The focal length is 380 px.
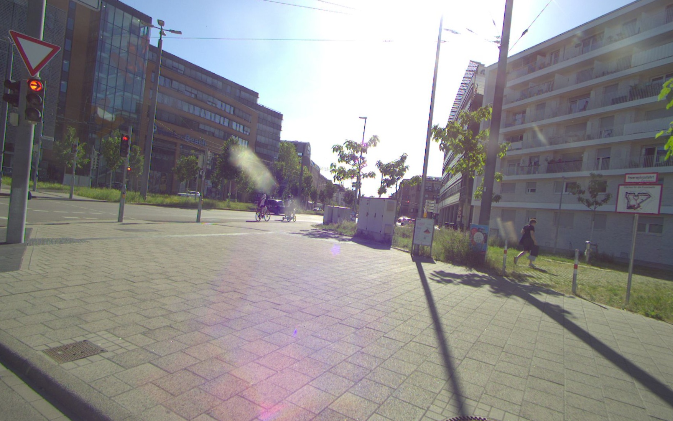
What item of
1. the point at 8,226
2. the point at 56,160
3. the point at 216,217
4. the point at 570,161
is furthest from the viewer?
the point at 56,160

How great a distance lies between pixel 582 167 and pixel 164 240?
3739 cm

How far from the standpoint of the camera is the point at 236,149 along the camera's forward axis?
3602cm

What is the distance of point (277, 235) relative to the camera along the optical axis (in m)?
15.4

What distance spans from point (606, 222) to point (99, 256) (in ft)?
128

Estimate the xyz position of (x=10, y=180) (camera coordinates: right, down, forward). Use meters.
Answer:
(-30.47, -2.73, 35.50)

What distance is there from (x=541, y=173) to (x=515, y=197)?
4067 mm

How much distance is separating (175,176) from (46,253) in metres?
75.2

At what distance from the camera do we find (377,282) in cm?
727

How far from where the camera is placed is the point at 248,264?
7.76 metres

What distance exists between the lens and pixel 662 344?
16.8 ft

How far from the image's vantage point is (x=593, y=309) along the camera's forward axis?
22.9 feet

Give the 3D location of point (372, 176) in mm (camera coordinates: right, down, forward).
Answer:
(2162, -1959, 22958)

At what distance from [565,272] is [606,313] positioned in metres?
7.19

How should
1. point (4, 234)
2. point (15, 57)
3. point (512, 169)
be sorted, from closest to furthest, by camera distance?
point (15, 57), point (4, 234), point (512, 169)

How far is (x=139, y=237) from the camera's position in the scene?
10195 millimetres

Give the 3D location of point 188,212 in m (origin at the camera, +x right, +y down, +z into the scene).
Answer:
(-10.06, 0.11, 25.85)

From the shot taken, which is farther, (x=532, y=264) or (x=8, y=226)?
(x=532, y=264)

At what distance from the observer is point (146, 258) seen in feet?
24.2

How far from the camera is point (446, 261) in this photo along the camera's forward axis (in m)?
11.8

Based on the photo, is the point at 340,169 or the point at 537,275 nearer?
the point at 537,275

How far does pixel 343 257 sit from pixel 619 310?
242 inches
